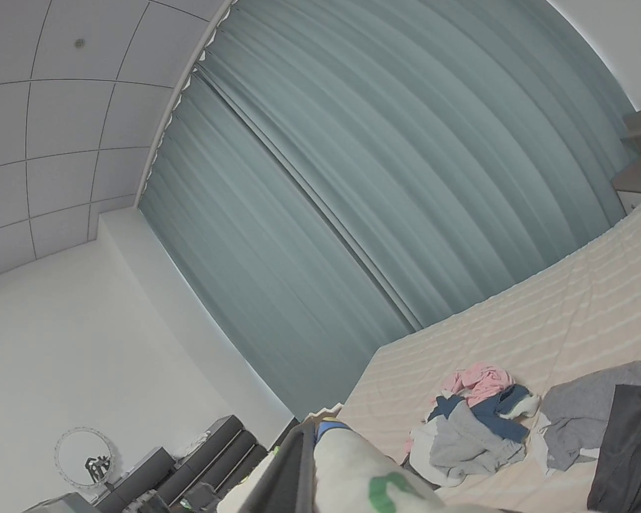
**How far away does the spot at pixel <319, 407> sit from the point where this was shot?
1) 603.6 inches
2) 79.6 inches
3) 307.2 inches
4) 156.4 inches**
2

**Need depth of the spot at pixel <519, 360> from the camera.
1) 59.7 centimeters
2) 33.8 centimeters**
1

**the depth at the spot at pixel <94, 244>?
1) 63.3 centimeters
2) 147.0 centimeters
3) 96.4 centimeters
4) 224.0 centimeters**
4

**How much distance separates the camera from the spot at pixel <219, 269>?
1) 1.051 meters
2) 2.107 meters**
2

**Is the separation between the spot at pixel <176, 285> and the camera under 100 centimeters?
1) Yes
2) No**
2

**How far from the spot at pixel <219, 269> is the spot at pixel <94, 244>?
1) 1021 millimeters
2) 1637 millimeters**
2

